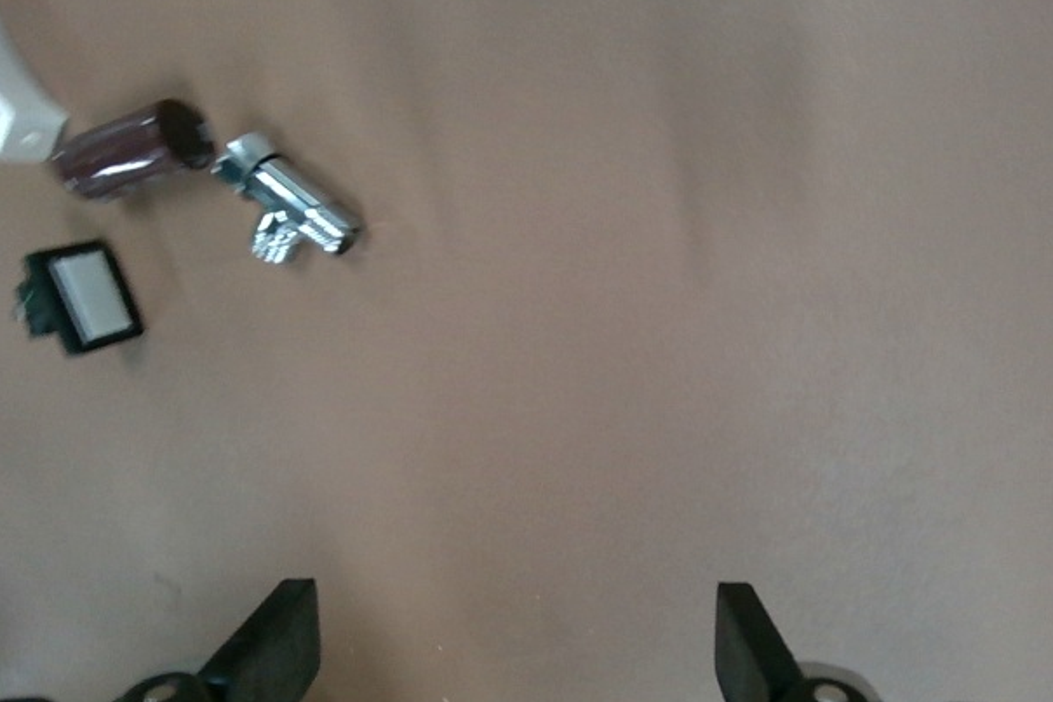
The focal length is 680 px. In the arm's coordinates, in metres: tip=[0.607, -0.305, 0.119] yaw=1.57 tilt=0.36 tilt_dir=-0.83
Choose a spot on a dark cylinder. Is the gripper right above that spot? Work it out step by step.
Dark cylinder: at (160, 140)
Going straight down, the gripper lands at: (614, 419)
Gap right in the image ≈ -0.185 m
Gap up in the image ≈ 0.114 m
Image right, in the arm's axes = (cos(yaw), sin(yaw)) = (cos(1.57), sin(1.57)) = (0.001, 1.000)
Image up, in the arm's axes = (-sin(yaw), cos(yaw)) = (-1.000, 0.001)
Move = gap right · image right + gap up · image up = -0.185 · (0.001, 1.000) + 0.114 · (-1.000, 0.001) = (-0.114, -0.185) m
Target = tip + move = (0.607, -0.305) + (-0.114, -0.185) = (0.493, -0.490) m
Distance to move = √((-0.114)² + (-0.185)²) = 0.217 m
Lined up (within 0.02 m)? 0.217 ≥ 0.02, so no
